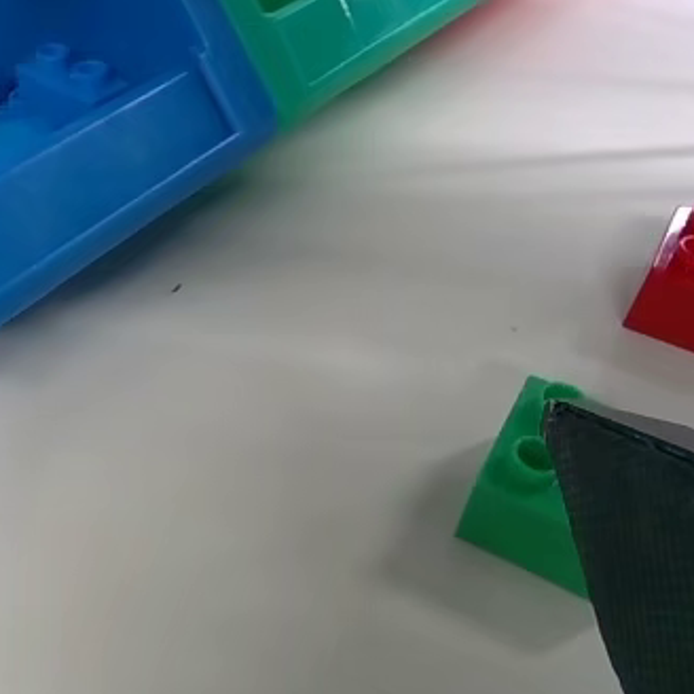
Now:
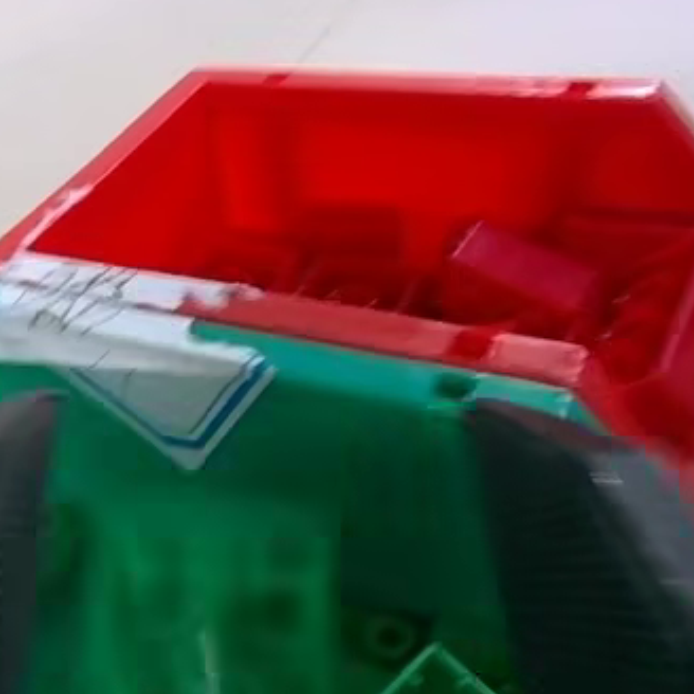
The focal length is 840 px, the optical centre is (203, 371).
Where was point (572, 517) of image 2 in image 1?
on the gripper
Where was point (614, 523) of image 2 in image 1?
on the gripper
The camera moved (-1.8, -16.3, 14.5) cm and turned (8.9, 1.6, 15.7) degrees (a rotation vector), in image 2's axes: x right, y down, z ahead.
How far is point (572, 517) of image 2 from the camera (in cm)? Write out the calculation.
Match in image 1: it moves with the camera, so can't triangulate
Estimated depth ~ 7.4 cm
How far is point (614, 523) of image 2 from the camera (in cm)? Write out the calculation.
Match in image 1: it moves with the camera, so can't triangulate
Estimated depth ~ 6.8 cm
